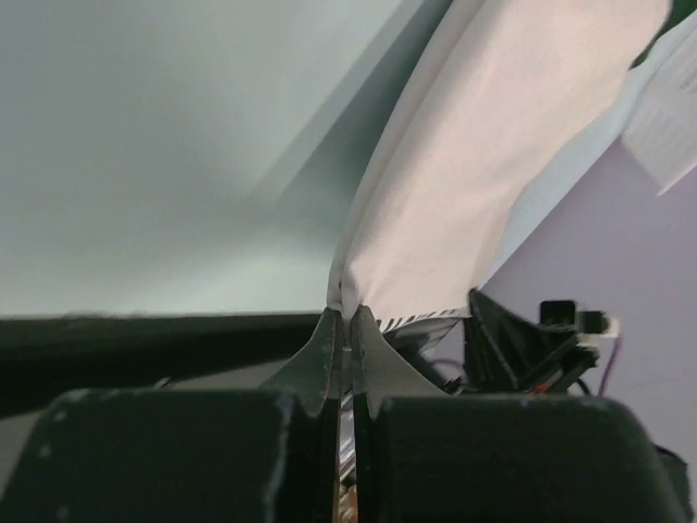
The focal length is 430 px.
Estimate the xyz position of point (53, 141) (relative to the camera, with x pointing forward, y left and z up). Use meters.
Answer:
(0.081, 0.058, 0.022)

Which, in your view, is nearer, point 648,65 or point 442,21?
point 442,21

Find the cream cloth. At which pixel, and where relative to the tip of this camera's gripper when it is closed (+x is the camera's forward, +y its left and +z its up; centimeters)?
(457, 175), offset (4.0, -4.9, 5.4)

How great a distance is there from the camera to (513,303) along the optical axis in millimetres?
753

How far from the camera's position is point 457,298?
12.02 inches

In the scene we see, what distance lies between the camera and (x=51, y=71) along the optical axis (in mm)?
73

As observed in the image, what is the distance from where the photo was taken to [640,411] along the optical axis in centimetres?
66.1

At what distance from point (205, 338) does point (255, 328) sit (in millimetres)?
30

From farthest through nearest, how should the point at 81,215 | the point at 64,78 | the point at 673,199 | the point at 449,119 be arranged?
the point at 673,199
the point at 449,119
the point at 81,215
the point at 64,78

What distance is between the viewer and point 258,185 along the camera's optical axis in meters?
0.134

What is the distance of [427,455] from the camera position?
0.101 ft

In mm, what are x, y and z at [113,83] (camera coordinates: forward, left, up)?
(82, 46, 34)

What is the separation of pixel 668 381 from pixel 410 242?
68.9 centimetres

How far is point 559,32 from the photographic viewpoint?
7.26 inches

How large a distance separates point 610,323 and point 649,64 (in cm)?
28.6

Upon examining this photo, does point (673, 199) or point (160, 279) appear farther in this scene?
point (673, 199)

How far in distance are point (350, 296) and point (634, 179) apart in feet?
2.401

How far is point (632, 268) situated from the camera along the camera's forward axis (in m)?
0.683
